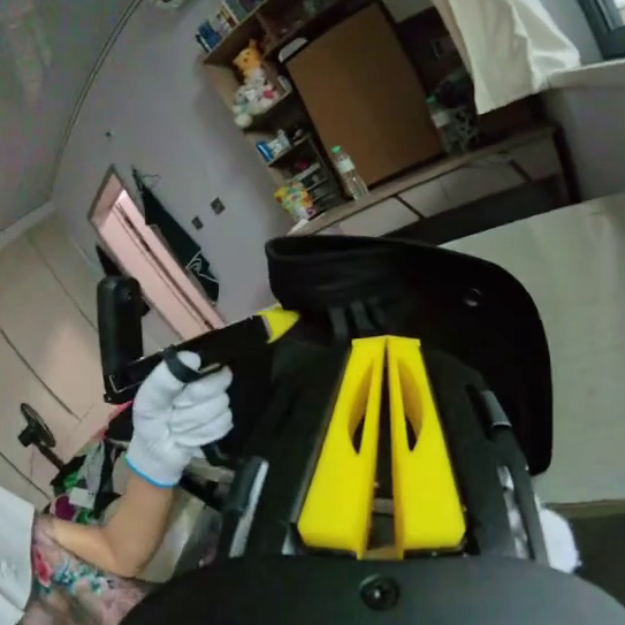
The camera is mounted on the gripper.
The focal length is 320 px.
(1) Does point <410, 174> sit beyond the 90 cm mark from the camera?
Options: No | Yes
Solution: Yes
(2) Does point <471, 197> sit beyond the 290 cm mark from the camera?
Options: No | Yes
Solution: No
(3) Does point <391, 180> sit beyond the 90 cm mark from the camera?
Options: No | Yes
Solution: Yes
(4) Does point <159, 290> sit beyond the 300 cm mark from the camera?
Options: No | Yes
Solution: Yes
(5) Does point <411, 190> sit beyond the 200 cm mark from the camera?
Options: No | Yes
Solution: No
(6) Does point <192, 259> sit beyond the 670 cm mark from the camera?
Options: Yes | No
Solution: No
